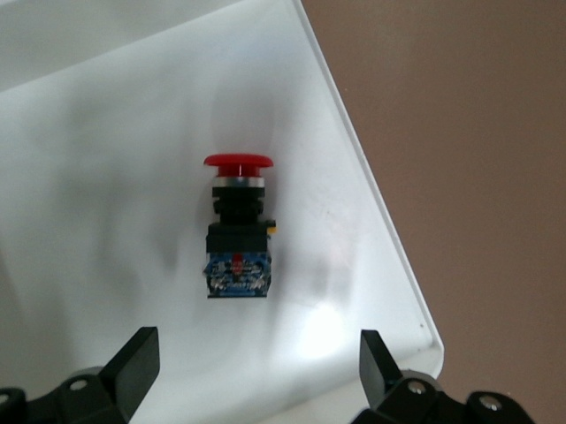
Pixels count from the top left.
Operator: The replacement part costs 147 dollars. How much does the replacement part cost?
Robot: The replacement part costs 147 dollars.
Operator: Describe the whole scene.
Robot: A push-button switch with a red mushroom-shaped cap and a black and blue body lies in a white container. Two black gripper fingers reach in from the bottom corners. A plain brown surface fills the right side of the view.
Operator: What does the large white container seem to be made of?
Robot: Smooth plastic
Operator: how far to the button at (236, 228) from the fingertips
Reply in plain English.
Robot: 5.8 cm, roughly.
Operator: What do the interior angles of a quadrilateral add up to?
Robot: The interior angles of a quadrilateral add up to 360 degrees.
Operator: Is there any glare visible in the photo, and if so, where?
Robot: Yes, there is a bright patch of glare on the white surface toward the lower right of the middle.
